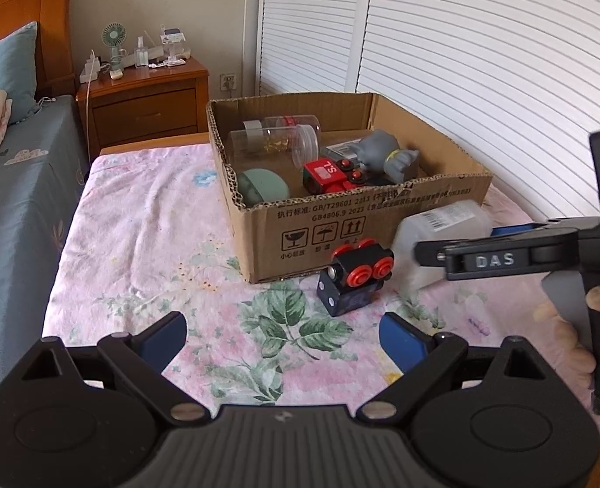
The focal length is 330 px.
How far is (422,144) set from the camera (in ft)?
1.216

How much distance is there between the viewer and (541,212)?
0.462 m

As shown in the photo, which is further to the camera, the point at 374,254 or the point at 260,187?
the point at 260,187

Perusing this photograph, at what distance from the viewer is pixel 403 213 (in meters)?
0.260

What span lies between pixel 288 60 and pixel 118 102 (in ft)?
2.152

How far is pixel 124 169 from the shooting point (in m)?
0.366

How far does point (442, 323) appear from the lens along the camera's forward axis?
0.243 meters

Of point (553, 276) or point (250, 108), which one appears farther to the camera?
point (250, 108)

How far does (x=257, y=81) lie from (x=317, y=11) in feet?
2.027

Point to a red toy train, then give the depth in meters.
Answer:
(326, 177), 0.301 meters

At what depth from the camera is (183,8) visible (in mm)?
1058

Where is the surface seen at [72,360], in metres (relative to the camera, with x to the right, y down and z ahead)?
(-0.062, 0.033, 0.069)

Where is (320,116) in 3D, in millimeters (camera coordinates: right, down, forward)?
(31, -181, 439)

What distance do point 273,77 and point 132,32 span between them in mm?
656

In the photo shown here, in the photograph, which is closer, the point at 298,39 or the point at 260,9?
the point at 298,39

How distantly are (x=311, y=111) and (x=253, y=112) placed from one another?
84mm

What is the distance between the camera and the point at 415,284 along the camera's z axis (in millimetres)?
251

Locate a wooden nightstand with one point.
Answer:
(143, 94)

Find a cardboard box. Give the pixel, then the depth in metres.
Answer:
(374, 225), 0.257 metres

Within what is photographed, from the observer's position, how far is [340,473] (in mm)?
44
